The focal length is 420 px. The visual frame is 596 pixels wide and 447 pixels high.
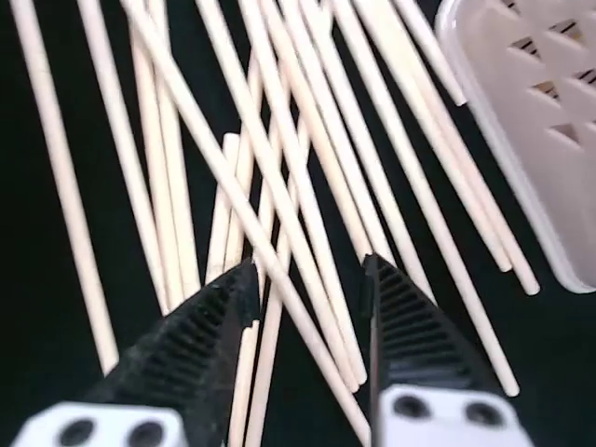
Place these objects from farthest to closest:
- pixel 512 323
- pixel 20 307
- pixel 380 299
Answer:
pixel 512 323 → pixel 20 307 → pixel 380 299

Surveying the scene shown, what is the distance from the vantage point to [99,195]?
143mm

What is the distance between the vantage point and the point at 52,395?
145 millimetres

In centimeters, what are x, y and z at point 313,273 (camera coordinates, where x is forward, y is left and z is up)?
(15.8, -0.8, -2.1)

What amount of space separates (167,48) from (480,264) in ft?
0.478

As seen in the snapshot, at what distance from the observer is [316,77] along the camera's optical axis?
0.494ft

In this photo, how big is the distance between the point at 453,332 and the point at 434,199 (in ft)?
0.264

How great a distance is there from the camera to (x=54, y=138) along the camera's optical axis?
0.448 feet

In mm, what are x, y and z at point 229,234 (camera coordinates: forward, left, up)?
(152, 23, -6)

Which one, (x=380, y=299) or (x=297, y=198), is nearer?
(x=380, y=299)

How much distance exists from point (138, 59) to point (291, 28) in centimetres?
5.3

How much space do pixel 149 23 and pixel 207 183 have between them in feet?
0.180

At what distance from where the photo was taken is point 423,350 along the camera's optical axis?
0.092m

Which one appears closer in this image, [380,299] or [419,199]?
[380,299]

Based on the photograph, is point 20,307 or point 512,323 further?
point 512,323

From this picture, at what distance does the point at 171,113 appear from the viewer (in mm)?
143

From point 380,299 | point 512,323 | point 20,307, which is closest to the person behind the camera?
point 380,299

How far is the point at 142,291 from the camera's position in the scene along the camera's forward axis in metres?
0.149

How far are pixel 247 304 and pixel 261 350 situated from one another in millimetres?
42

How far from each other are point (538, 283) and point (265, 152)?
131 mm

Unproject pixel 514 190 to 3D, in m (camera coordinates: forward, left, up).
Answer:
(0.174, -0.091, 0.011)

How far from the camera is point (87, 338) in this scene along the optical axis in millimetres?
146

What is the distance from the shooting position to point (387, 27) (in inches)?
6.11
